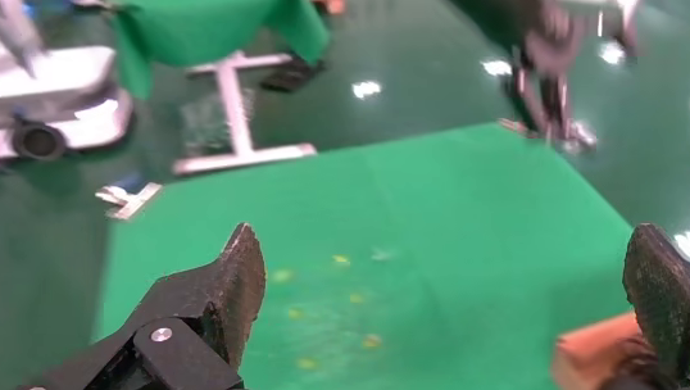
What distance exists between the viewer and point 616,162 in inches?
74.17

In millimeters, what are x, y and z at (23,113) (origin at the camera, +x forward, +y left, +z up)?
(2265, 1213, 308)

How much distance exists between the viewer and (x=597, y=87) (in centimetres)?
233.3

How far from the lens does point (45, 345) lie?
160.2cm

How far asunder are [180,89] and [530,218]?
2.521 m

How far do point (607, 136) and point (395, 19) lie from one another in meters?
1.873

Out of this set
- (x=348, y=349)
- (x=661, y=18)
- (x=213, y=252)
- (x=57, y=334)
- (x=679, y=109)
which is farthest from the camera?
(x=661, y=18)

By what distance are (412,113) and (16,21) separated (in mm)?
1587

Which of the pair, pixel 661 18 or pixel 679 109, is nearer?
pixel 679 109

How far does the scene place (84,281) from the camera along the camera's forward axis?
180.8 cm

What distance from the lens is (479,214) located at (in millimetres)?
690

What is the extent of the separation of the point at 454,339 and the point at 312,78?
2.459 metres

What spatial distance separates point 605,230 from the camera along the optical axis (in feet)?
2.131

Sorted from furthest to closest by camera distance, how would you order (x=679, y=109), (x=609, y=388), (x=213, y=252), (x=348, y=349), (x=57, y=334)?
(x=679, y=109)
(x=57, y=334)
(x=213, y=252)
(x=348, y=349)
(x=609, y=388)

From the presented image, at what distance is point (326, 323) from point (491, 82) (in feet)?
8.059

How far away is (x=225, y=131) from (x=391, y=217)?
190.9 centimetres

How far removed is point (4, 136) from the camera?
2.288 m

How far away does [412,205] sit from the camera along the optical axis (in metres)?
0.715

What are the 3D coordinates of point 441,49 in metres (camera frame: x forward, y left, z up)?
(3.145, -0.554, 0.824)

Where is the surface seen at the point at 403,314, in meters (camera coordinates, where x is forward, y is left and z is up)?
(0.564, -0.060, -0.122)

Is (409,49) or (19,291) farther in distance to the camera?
(409,49)

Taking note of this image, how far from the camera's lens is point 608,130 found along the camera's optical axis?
205.0cm

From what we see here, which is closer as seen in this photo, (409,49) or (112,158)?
(112,158)
